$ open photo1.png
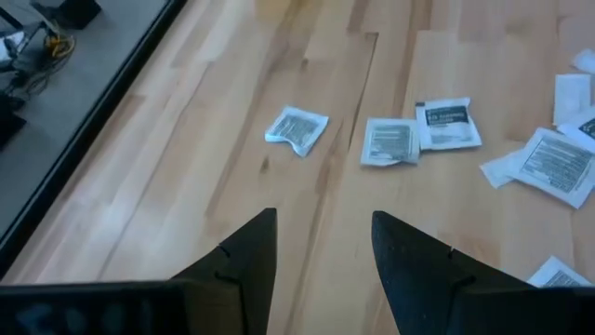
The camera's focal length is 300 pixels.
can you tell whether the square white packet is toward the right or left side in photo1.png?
Right
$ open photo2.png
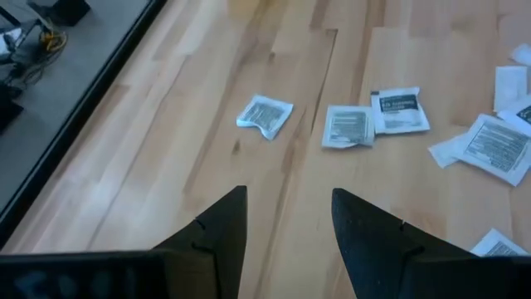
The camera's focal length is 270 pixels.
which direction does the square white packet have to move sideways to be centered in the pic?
Left
